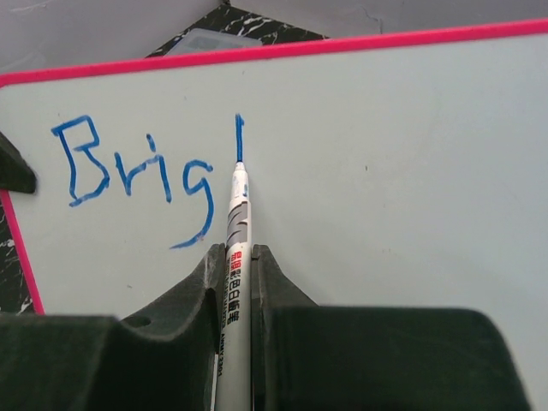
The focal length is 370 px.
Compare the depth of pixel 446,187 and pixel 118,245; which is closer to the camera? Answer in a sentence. Pixel 446,187 is closest.
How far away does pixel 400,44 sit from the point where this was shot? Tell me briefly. 162 mm, roughly.
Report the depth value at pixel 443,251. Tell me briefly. Somewhere near 188 mm.
